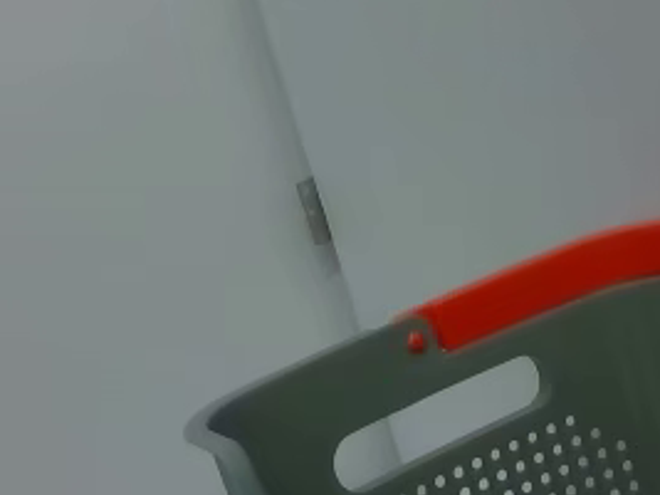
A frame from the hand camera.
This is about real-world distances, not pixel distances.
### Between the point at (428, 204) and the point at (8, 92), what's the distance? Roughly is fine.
Roughly 274 millimetres in a straight line.

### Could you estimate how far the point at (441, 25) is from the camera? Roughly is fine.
It's about 813 millimetres away.

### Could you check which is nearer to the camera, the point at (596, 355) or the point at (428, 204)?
Should be the point at (596, 355).

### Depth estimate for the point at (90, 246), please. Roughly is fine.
Somewhere near 959 millimetres.

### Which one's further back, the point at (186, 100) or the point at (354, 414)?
My answer is the point at (186, 100).

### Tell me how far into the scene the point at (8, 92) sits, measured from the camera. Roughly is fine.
Maybe 935 millimetres.

